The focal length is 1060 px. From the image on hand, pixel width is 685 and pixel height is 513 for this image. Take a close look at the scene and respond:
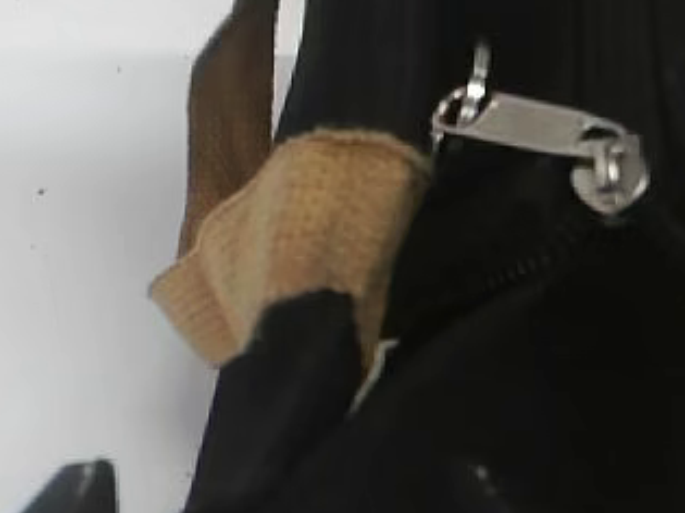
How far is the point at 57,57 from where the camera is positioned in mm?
449

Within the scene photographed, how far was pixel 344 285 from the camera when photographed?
12.9cm

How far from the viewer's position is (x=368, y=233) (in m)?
0.13

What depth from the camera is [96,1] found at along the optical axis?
46.3cm

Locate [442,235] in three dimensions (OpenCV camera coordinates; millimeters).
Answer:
(13, -3, 139)

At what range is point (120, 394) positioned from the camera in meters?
0.37

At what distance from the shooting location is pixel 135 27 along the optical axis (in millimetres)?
454

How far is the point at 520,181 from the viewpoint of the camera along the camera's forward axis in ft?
0.45

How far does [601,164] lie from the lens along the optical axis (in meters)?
0.13

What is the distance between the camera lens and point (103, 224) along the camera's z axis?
0.40m
